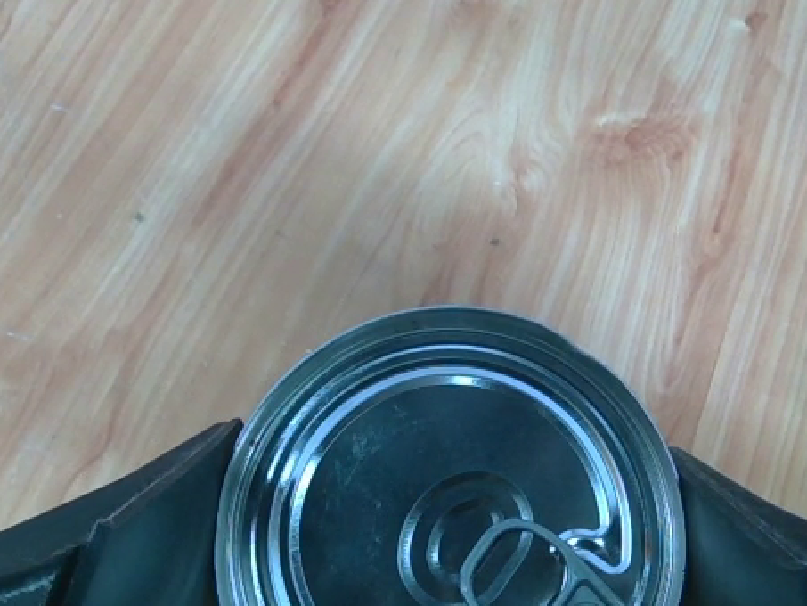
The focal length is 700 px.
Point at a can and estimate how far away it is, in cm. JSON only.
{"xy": [451, 530], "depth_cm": 12.2}
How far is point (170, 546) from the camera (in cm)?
10.4
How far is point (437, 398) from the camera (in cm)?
12.6
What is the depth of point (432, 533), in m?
0.12
